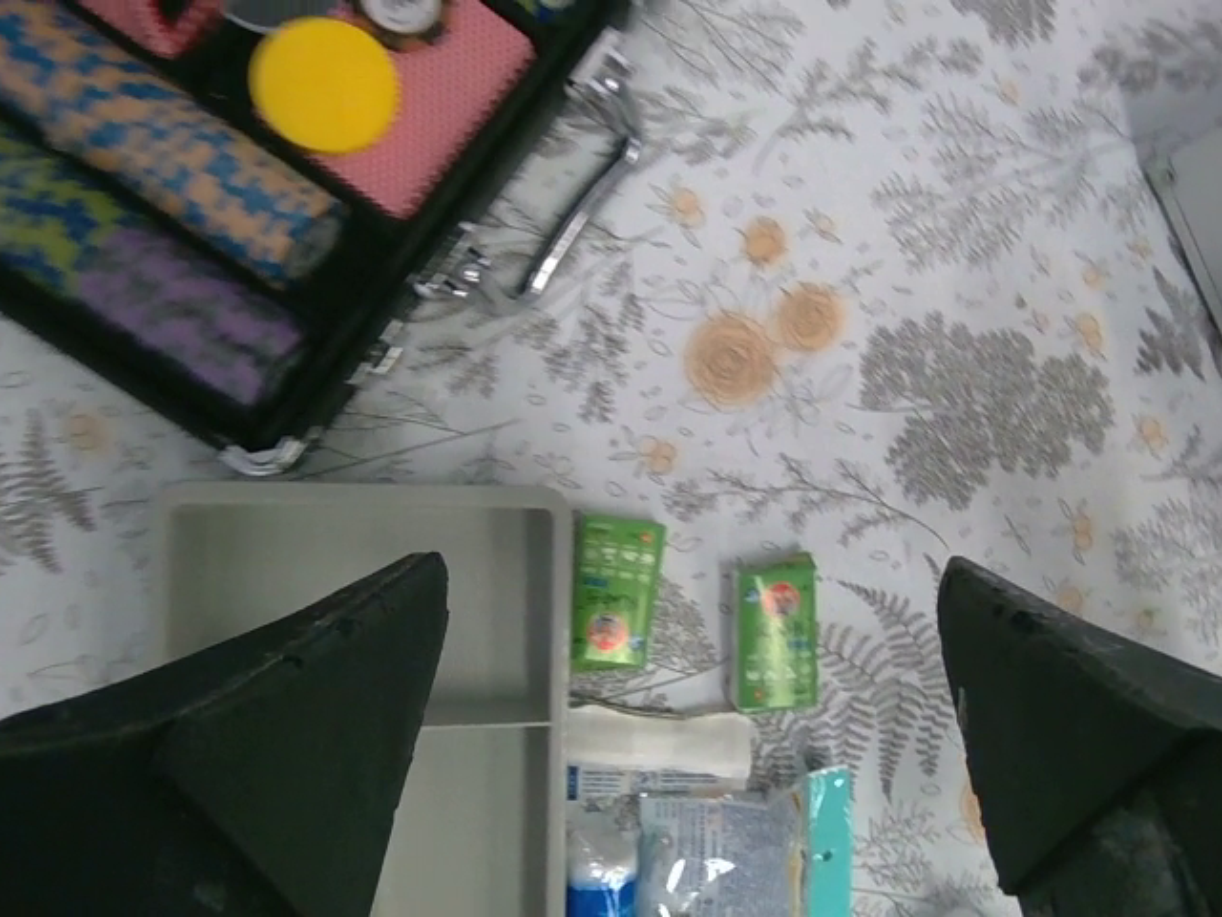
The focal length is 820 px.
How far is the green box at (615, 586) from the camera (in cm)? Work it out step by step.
Physical span ≈ 5.8 cm
Opposite edges: (607, 668), (622, 520)
Span in pixels = √((622 − 607)² + (668 − 520)²) = 149 px
Depth = focal length × physical span / span in pixels = 820 × 5.8 / 149 = 31.9 cm
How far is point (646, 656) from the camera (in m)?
0.325
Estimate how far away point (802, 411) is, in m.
0.363
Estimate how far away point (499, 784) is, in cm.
33.2
